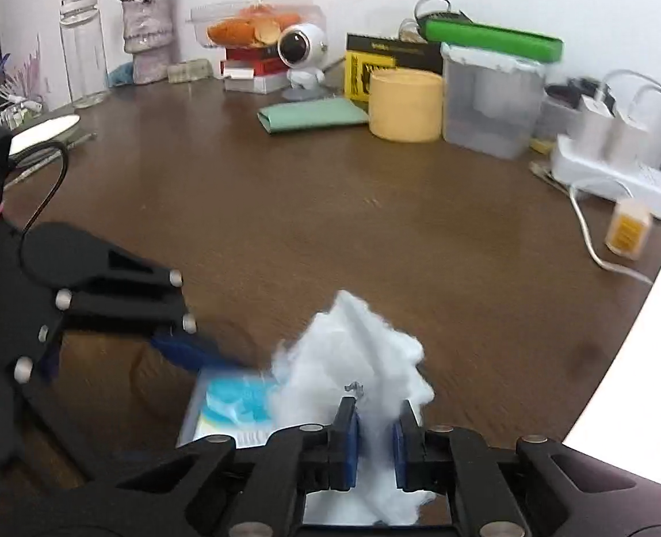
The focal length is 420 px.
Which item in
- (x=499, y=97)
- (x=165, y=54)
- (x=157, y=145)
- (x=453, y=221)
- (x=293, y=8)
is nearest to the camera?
(x=453, y=221)

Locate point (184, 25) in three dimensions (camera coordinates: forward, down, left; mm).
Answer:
(926, -626, 388)

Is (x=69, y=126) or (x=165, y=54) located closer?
(x=69, y=126)

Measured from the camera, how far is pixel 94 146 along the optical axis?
59.0cm

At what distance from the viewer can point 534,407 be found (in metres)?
0.201

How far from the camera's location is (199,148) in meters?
0.521

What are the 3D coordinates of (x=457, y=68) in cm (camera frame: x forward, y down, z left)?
(43.7, -23.3, -13.9)

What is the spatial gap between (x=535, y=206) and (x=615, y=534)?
38.2 centimetres

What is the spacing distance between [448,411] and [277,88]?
2.275 feet

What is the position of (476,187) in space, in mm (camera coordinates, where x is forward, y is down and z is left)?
(403, -82, -144)

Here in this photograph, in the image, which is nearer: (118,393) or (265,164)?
(118,393)

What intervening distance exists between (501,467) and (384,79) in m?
0.482

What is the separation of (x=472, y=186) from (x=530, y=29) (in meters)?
0.323

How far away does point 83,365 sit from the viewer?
23.8 cm

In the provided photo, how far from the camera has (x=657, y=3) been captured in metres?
0.360

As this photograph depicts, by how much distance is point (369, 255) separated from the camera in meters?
0.316

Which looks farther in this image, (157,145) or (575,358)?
(157,145)

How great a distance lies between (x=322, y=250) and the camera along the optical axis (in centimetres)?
32.3

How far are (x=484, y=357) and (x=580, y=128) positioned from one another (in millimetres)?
292

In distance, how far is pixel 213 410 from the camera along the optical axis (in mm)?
180

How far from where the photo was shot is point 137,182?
17.85 inches

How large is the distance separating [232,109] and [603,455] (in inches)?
26.93

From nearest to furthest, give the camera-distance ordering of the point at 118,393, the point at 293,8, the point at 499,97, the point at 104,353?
the point at 118,393, the point at 104,353, the point at 499,97, the point at 293,8
